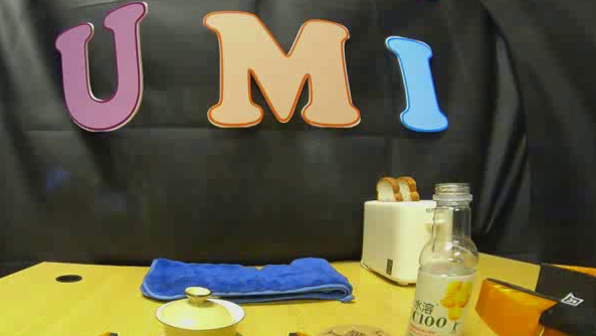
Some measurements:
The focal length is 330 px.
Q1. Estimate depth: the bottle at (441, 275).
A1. The camera is 10.1 inches from the bottle at (441, 275).

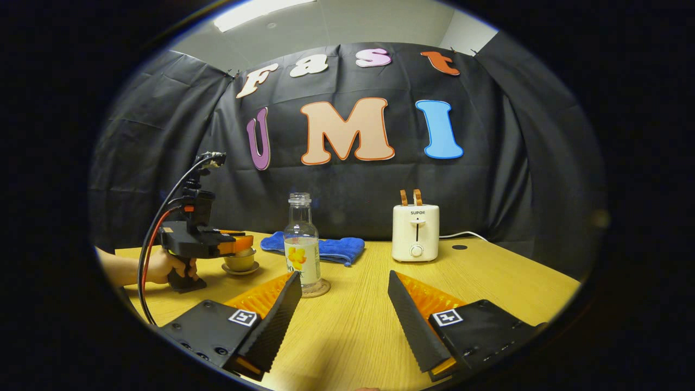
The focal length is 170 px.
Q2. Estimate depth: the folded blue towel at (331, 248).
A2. The camera is 18.6 inches from the folded blue towel at (331, 248).

